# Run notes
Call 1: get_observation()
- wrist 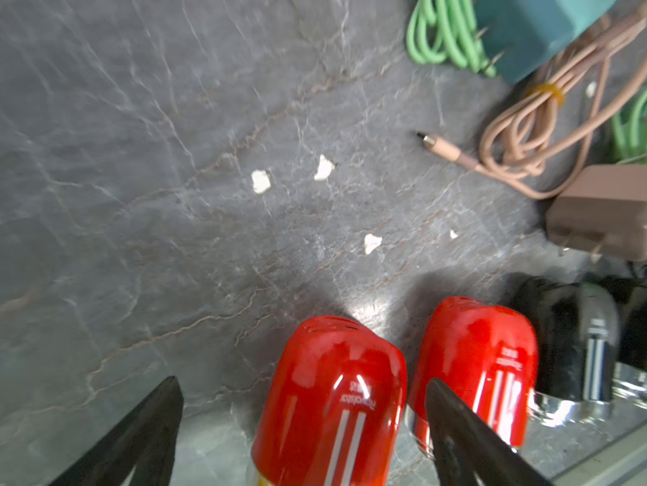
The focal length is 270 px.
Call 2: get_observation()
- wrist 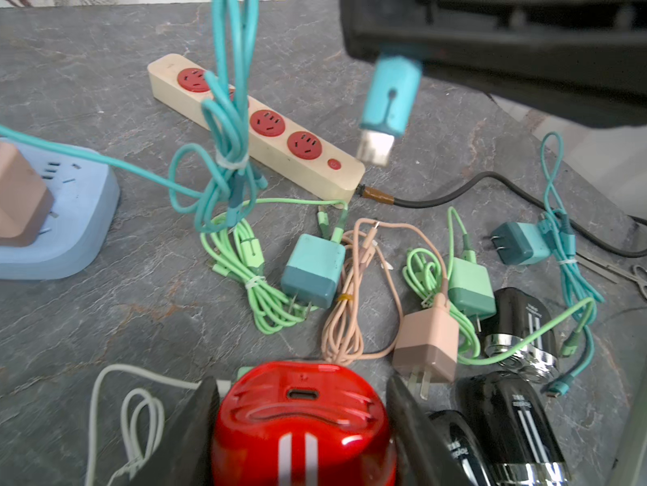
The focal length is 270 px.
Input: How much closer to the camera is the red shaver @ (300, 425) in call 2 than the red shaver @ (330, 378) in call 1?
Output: 0.028 m
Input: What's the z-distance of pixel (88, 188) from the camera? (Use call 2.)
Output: 0.186 m
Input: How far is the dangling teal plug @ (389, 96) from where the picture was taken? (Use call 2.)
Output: 0.058 m
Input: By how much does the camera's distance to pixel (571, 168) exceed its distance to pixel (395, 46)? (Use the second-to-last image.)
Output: 0.047 m
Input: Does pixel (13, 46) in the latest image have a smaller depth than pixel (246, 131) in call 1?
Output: no
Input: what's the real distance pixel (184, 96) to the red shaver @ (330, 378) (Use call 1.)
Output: 0.111 m
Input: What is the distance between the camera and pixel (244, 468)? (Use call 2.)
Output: 0.063 m
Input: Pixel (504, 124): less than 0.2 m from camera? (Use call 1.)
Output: yes
